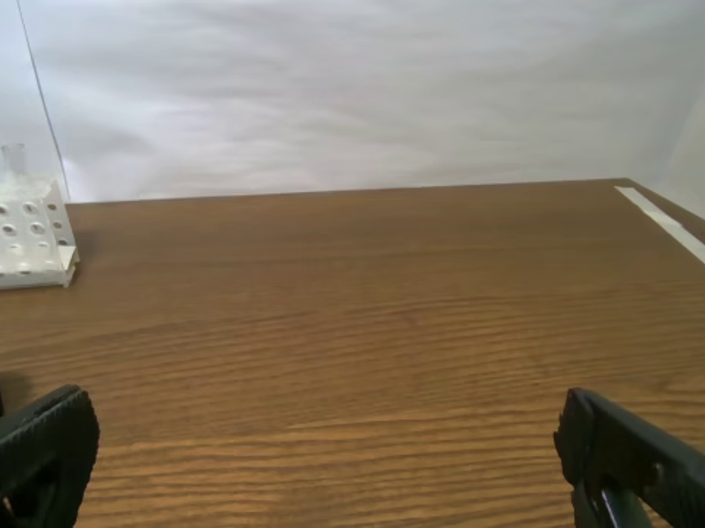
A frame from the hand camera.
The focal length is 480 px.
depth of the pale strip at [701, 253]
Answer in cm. From the viewpoint of this photo, the pale strip at [701, 253] is 54.8 centimeters away.
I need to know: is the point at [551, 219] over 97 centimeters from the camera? no
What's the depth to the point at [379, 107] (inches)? Measured from the camera, the point at [379, 107] is 23.6 inches away.
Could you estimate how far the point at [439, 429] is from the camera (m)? From where the picture was taken, the point at [439, 429] is about 0.319 meters away.
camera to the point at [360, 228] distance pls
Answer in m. The distance from the camera to the point at [360, 228] is 0.558 meters.
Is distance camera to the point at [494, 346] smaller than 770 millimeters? yes
